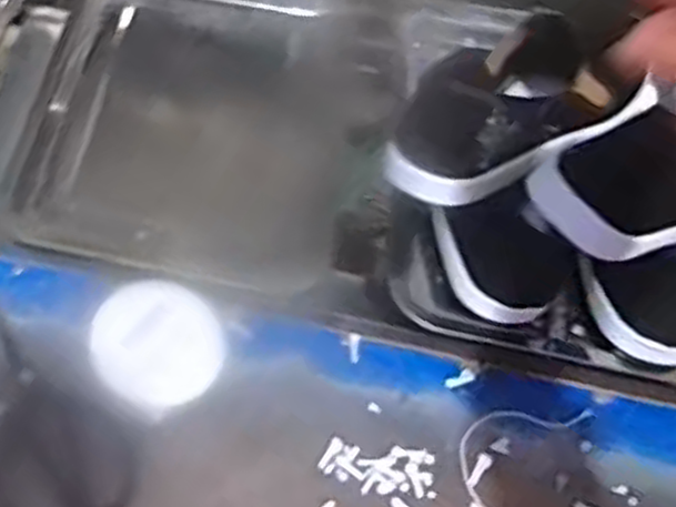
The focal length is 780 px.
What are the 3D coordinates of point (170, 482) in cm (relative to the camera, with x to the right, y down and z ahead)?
(-12.0, 16.4, 55.3)

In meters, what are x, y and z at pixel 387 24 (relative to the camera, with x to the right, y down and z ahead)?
(0.039, -0.217, 0.783)

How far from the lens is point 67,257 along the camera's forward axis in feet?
2.04

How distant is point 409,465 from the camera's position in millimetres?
615

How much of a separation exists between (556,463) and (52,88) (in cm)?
50.4

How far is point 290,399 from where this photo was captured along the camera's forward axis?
0.61 meters

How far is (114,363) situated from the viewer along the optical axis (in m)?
0.58

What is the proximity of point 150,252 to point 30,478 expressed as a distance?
0.646 feet

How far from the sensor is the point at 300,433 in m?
0.61

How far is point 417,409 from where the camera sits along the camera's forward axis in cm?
64.1

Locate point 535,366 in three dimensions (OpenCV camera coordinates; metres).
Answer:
(0.138, 0.085, 0.663)

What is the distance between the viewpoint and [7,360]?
57.0 centimetres

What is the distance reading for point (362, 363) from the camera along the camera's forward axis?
2.127 feet

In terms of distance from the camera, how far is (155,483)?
0.55 metres
